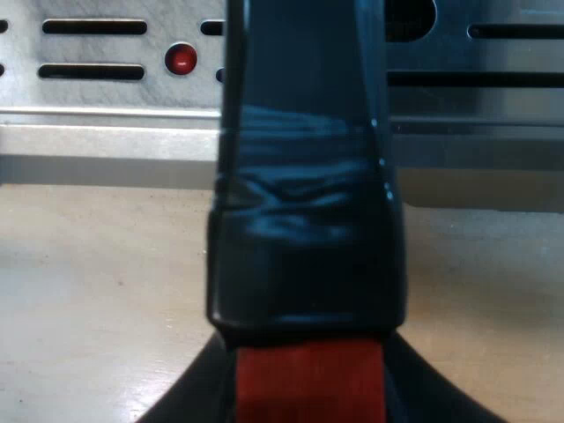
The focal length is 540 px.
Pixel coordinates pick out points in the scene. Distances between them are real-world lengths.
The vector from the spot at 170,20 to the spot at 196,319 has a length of 120 millimeters.
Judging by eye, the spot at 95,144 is 184 millimeters from the camera.
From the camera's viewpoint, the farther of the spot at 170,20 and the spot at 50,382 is the spot at 50,382.
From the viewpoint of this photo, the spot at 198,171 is 192 millimeters away.
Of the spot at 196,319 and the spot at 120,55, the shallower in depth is the spot at 120,55.
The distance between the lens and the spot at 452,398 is 73 millimeters.
